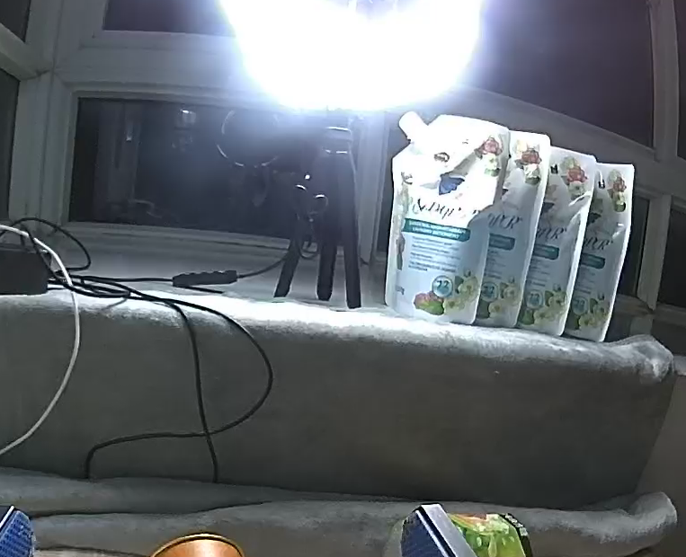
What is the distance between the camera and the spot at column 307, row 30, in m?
around 0.489 m
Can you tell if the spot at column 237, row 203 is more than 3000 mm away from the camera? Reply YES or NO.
NO
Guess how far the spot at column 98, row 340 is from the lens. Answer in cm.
around 39.2 cm
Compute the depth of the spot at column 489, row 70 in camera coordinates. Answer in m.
around 1.256 m
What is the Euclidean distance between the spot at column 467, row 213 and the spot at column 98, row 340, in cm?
around 38.1 cm
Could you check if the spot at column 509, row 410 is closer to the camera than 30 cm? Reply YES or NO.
NO
